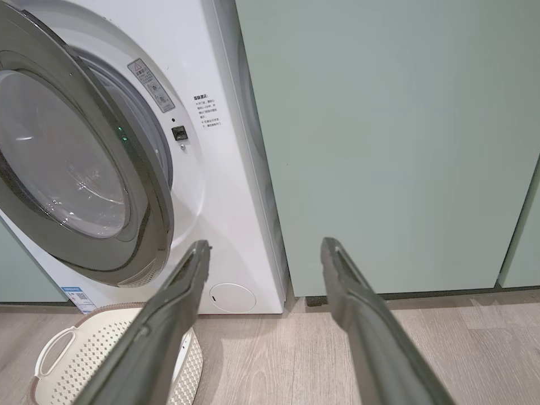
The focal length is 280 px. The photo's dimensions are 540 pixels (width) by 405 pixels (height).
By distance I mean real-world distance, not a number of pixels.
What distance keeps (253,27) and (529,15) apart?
339 millimetres

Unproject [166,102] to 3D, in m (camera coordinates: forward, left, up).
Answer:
(0.427, 0.162, 0.158)

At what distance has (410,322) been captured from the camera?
2.028 feet

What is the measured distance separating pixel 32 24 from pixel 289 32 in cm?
29.8

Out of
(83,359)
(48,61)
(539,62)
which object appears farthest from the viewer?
(83,359)

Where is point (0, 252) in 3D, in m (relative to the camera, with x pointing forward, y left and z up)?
(0.673, 0.702, -0.132)

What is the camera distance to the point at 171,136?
1.506 ft

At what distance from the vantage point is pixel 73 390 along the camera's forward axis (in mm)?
543

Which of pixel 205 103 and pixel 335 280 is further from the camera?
pixel 205 103

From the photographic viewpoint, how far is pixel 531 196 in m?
0.450

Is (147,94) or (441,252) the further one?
(441,252)

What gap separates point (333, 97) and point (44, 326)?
1.067 m

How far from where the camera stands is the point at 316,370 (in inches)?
21.94

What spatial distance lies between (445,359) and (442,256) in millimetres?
207

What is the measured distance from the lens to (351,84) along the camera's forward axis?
381 mm

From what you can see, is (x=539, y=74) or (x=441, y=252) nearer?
(x=539, y=74)

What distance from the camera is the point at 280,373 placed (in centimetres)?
56.5

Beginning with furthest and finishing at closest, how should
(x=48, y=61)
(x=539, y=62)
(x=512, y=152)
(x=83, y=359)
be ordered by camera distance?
(x=83, y=359) → (x=512, y=152) → (x=539, y=62) → (x=48, y=61)

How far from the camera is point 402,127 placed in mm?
407

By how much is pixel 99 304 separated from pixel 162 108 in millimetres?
606

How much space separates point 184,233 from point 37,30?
0.386 meters

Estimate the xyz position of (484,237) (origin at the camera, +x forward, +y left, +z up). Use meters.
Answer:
(0.498, -0.387, -0.064)

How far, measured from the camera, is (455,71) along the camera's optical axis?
0.363 m
